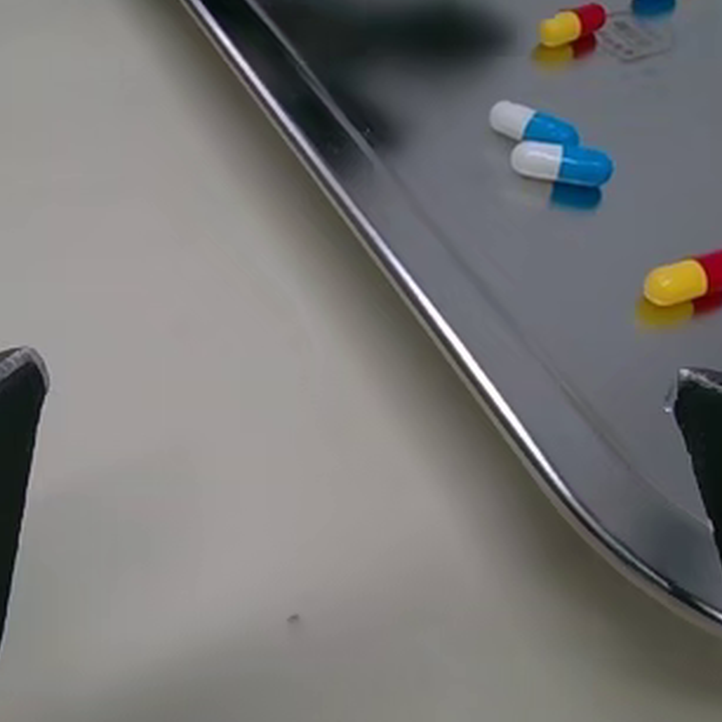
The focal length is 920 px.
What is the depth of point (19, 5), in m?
0.235
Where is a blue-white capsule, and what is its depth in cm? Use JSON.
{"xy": [539, 161], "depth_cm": 19.5}
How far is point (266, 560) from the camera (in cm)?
14.1
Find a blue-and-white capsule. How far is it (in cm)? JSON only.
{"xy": [518, 121], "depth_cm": 20.3}
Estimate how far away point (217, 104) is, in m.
0.215
